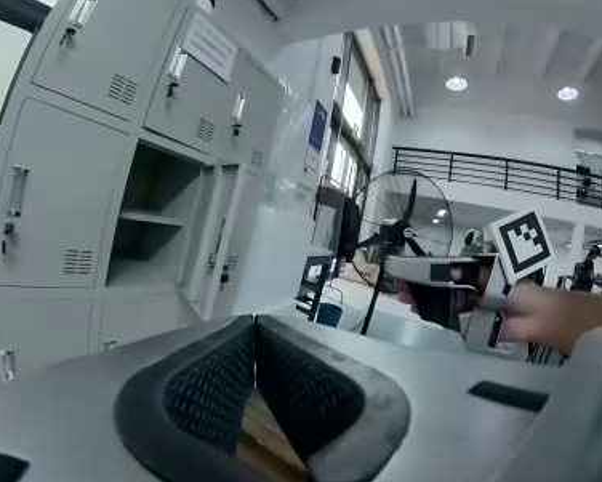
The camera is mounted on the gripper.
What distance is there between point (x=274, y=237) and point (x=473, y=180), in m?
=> 5.43
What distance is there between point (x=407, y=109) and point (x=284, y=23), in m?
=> 4.68
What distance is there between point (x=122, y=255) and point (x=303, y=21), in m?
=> 1.86
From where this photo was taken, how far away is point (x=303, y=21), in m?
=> 1.30
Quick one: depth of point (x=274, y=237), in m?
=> 1.11
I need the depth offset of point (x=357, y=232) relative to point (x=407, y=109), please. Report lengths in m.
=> -2.24
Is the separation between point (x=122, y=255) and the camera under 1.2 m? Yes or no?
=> yes
